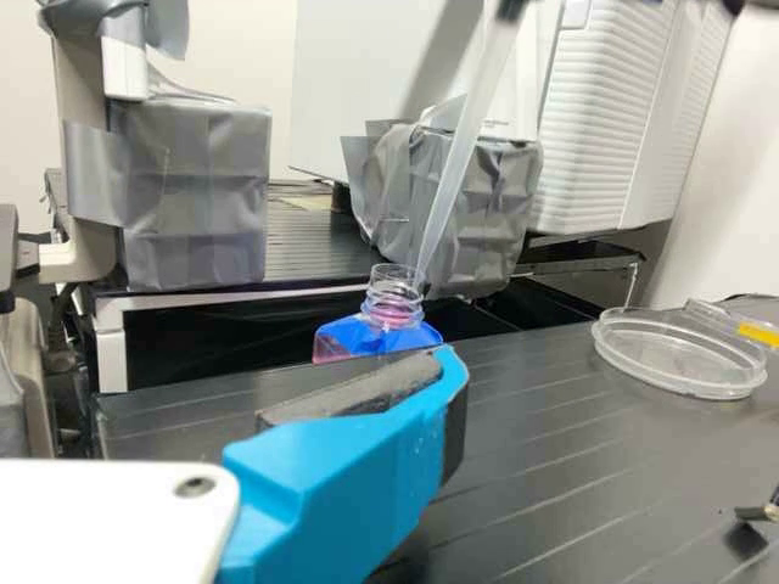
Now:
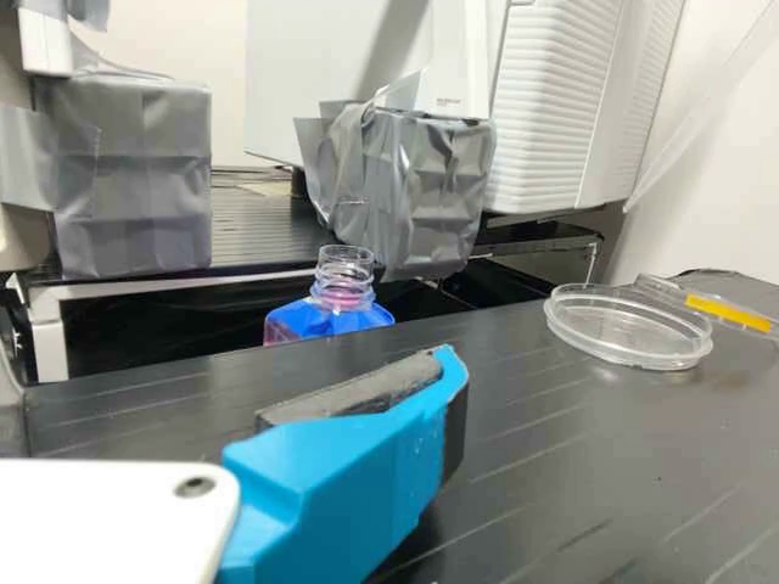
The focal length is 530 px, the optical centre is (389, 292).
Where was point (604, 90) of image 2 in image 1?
[650, 113]
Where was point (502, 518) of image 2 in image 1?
[566, 546]
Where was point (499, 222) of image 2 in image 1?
[542, 241]
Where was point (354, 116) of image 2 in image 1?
[402, 136]
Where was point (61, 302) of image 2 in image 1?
[124, 312]
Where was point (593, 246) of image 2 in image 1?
[634, 266]
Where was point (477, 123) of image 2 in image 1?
[525, 145]
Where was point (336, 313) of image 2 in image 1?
[386, 330]
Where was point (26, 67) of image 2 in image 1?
[106, 92]
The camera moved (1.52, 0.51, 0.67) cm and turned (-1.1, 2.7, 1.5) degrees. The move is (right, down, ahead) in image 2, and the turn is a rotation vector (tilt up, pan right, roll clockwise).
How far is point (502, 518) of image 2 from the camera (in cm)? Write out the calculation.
In image 1: (566, 546)
Lens distortion: small
Without the rotation = (566, 546) rotated by (1.1, -2.7, -1.5) degrees = (543, 526)
Shift in x = 543 - 502 = 41 px
Pixels from centre = 543 - 389 = 154 px
Depth = (focal length * move right - pixels from centre * move ahead) / shift = (530 * 1.52 - 154 * 0.67) / 41 = (805.6 - 103.18) / 41 = 702.42 / 41 = 17.1 cm
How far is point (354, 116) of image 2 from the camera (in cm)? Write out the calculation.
In image 1: (402, 136)
Lens distortion: small
Without the rotation = (402, 136) rotated by (1.1, -2.7, -1.5) degrees = (373, 125)
Shift in x = 373 - 354 = 19 px
Pixels from centre = 373 - 389 = -16 px
Depth = (focal length * move right - pixels from centre * move ahead) / shift = (530 * 1.52 - (-16) * 0.67) / 19 = (805.6 - (-10.72)) / 19 = 816.32 / 19 = 43.0 cm
